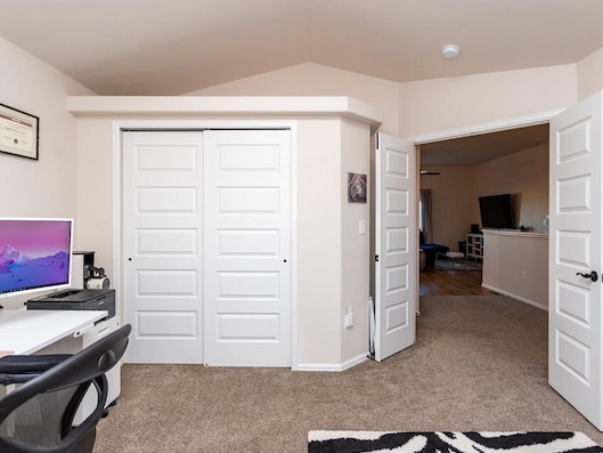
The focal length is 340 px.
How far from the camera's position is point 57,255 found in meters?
1.97

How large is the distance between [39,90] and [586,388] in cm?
410

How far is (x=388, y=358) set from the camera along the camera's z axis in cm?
307

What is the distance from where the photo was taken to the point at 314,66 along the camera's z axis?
3.49m

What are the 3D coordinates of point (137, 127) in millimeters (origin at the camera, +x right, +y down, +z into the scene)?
(-1362, -822, 2829)

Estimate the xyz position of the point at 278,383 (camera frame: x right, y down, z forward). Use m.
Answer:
(-0.17, 1.19, 2.59)

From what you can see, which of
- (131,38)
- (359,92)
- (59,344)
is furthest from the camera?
(359,92)

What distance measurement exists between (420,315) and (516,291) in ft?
6.72

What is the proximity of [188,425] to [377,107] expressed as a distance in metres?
2.94

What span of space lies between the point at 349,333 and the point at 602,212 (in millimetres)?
1898

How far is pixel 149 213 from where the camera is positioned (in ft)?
9.51

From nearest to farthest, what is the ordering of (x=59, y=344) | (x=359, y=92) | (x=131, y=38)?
(x=59, y=344), (x=131, y=38), (x=359, y=92)

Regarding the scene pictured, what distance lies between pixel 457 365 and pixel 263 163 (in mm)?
2363

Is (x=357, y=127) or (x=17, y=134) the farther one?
(x=357, y=127)

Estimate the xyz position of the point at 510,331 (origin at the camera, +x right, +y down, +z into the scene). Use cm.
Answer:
(230, 116, 384)

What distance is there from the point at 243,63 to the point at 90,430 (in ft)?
9.93

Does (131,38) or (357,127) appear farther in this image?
(357,127)

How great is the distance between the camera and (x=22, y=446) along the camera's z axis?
2.59ft

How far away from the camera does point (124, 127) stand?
2.83 meters

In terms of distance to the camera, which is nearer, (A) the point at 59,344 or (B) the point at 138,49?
(A) the point at 59,344

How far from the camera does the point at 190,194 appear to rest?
290 cm

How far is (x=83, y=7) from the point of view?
2.04 meters

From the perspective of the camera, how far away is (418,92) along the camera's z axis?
3.41 meters
